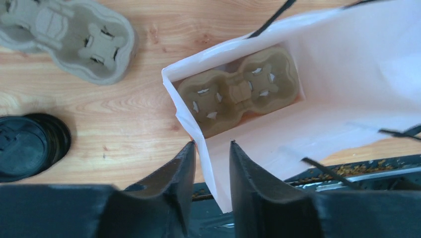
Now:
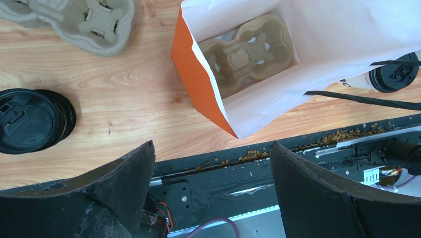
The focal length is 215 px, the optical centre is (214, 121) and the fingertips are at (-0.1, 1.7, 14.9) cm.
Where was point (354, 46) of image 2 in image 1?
[364, 98]
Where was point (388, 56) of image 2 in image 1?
[398, 123]
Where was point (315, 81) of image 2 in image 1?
[315, 141]
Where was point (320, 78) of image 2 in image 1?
[323, 137]
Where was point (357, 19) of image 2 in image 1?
[366, 72]
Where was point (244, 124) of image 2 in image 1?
[225, 194]
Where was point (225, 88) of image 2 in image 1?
[225, 121]
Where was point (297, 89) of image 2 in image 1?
[295, 148]
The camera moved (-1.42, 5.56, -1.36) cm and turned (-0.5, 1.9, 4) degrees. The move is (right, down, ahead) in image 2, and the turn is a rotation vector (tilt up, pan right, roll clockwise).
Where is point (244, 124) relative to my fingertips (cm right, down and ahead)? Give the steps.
In image 1: (225, 194)
Lens distortion: small
With the camera's turn undone = (225, 194) rotated by (0.5, -1.9, -4) degrees = (223, 191)
Parallax in y = 191 - 124 = 67 px
Pixels from centre = 191 - 121 = 70 px
Depth = (focal length * move down - pixels from centre * move ahead) / parallax = (215 * 5.56 - 70 * (-1.36)) / 67 = (1195.4 - (-95.2)) / 67 = 1290.6 / 67 = 19.3 cm
Right of the camera = (x - centre x) * depth / focal length = (244 - 214) * 19.3 / 215 = 2.7 cm
Down from the camera = (y - centre y) * depth / focal length = (124 - 121) * 19.3 / 215 = 0.3 cm
From the fingertips = (right, down, depth) - fingertips = (2.7, 0.3, 19.3) - (-0.1, 1.7, 14.9) = (2.8, -1.4, 4.4) cm
Between the fingers? no
